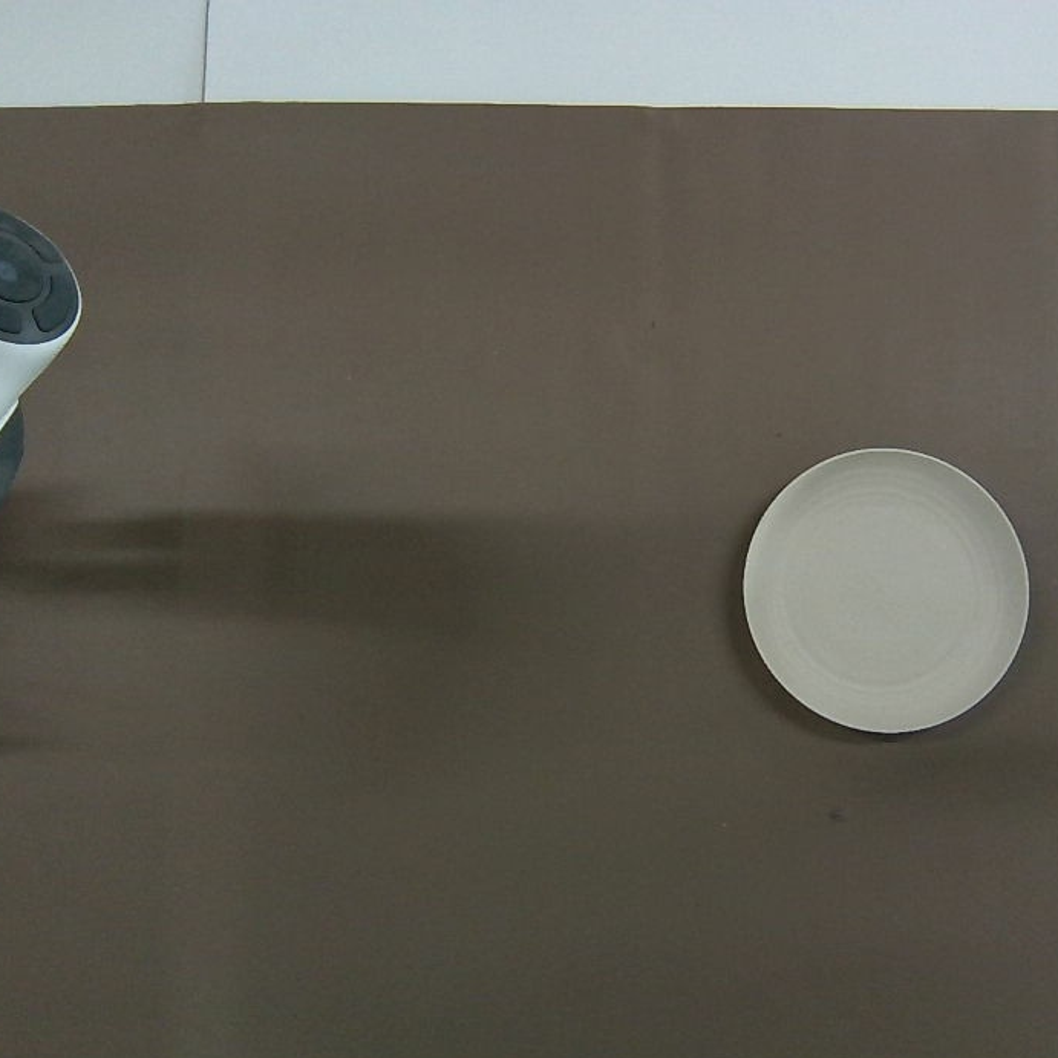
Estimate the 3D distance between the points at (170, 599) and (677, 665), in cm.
41.3
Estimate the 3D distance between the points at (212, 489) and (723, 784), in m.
0.48
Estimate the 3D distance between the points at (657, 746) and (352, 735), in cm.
24.5
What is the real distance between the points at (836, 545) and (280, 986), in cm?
55.9
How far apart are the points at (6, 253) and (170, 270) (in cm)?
43.6
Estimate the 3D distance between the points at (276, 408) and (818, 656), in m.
0.49
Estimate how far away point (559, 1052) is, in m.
0.81
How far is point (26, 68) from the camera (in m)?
0.91
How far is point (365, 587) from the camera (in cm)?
85.2
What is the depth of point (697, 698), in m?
0.84
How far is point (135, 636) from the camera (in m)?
0.84
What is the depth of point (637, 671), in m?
0.85
